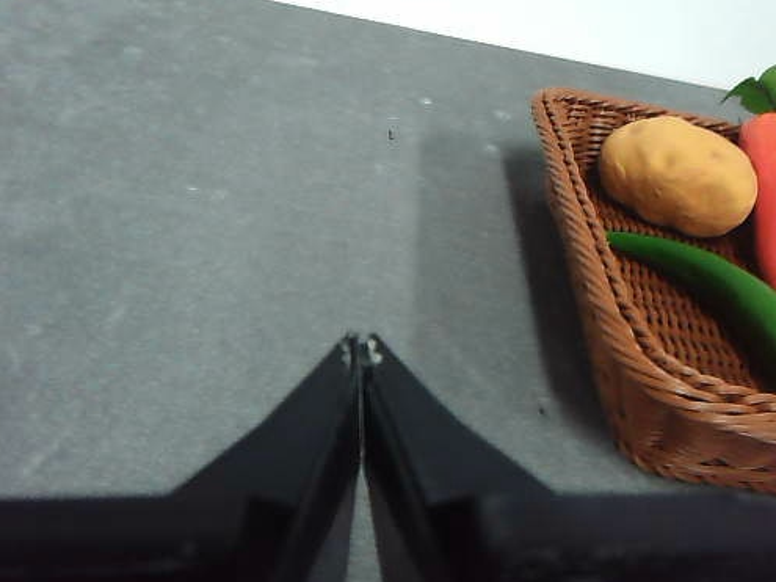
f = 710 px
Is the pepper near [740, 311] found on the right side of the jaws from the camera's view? yep
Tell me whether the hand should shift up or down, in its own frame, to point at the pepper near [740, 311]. down
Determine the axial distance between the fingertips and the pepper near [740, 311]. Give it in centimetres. 19 cm
